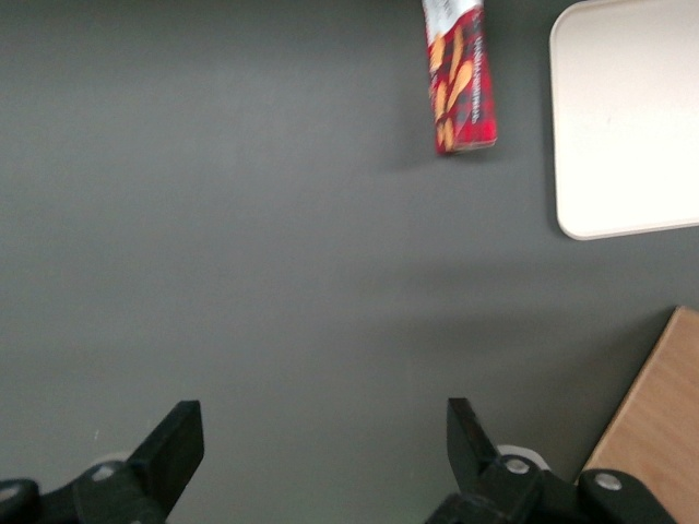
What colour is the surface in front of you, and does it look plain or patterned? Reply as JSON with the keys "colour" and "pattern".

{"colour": "grey", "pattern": "plain"}

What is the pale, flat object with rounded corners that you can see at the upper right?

It looks like a cream-coloured tray, partly out of view.

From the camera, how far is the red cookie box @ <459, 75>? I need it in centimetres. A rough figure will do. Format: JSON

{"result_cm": 41}

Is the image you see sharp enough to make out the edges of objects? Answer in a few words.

Yes, reasonably sharp.

